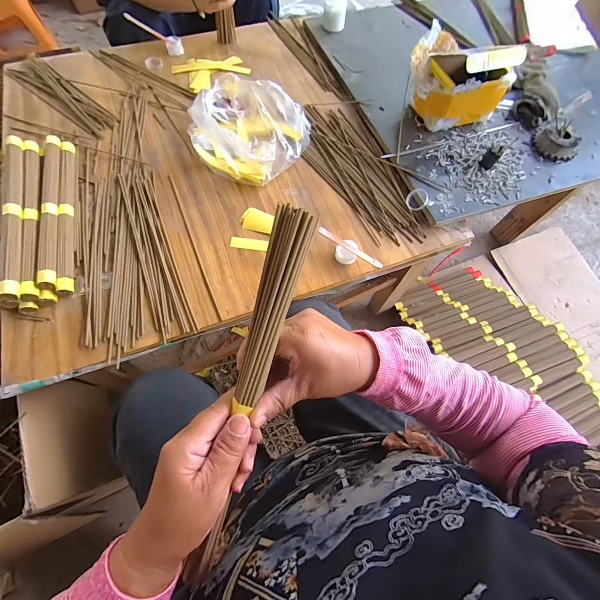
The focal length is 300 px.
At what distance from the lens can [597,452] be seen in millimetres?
231

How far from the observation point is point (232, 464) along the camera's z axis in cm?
21.1

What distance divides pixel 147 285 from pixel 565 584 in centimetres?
51.9

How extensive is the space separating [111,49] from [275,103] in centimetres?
45.6

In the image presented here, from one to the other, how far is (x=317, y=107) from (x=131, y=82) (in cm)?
42.2

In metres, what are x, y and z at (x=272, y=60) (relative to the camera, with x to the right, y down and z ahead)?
(-0.067, -0.578, 0.712)

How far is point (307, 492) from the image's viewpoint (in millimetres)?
268

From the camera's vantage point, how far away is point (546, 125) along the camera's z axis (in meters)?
0.613

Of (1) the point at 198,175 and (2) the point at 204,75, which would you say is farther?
(2) the point at 204,75

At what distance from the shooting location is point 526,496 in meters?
0.224

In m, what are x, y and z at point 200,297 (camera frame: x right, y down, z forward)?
(-0.157, -0.004, 0.468)

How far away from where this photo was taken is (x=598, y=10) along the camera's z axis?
123.9 centimetres

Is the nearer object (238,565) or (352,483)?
(238,565)

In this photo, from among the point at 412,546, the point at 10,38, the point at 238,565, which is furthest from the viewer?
the point at 10,38

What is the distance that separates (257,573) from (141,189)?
57.6 centimetres

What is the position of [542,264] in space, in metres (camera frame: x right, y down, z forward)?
(0.803, -0.117, 0.980)

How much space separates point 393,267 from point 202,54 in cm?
70.4

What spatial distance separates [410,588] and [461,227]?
530 mm

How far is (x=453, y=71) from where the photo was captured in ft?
1.777

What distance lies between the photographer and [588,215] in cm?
112.7

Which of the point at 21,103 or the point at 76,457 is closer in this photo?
the point at 76,457

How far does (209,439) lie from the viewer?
0.216 m

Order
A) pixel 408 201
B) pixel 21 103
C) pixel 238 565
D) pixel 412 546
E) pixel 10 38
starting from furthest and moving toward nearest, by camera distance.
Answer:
pixel 10 38
pixel 21 103
pixel 408 201
pixel 238 565
pixel 412 546
